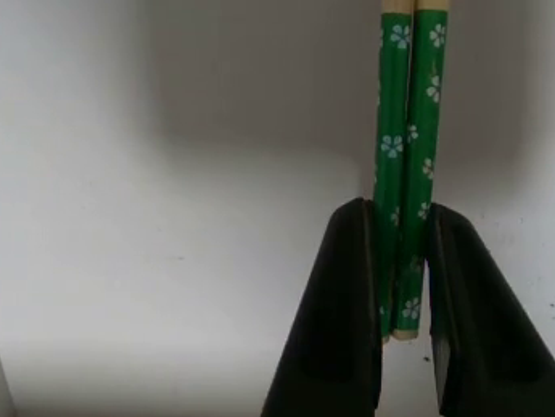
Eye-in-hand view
> Which is nearer to the camera, would you say: point x=539, y=132 or point x=50, y=153?
A. point x=50, y=153
B. point x=539, y=132
B
> Which is nearer to the camera, would you say: point x=245, y=353 or point x=118, y=153?
A. point x=245, y=353
B. point x=118, y=153
B
> How far from the camera would you say point x=177, y=216 is?
A. 24.6 centimeters
B. 15.1 centimeters
B
> From point x=179, y=326, how far is point x=539, y=132?
A. 8.3 centimeters
B. 11.9 centimeters
B
